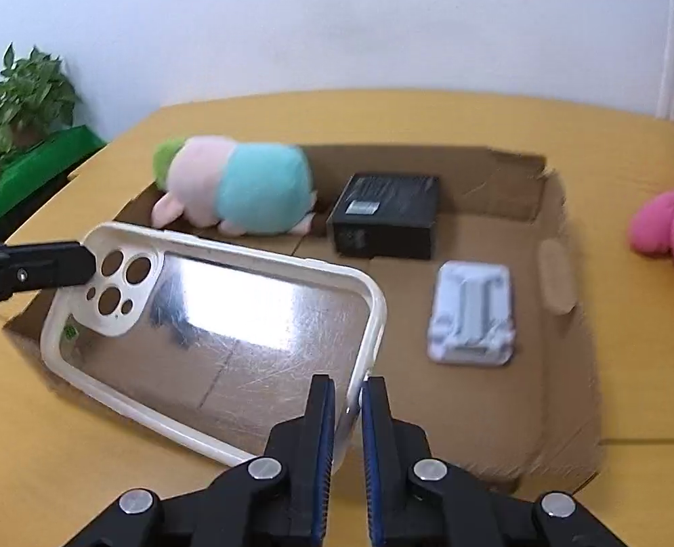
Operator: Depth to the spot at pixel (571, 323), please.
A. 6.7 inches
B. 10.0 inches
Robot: B. 10.0 inches
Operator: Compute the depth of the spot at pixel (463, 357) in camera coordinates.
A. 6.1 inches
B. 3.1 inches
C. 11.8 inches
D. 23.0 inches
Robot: C. 11.8 inches
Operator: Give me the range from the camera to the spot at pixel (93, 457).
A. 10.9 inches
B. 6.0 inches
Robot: A. 10.9 inches
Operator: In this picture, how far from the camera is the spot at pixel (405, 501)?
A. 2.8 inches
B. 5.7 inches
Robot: A. 2.8 inches
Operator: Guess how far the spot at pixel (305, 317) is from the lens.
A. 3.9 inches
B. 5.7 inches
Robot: B. 5.7 inches
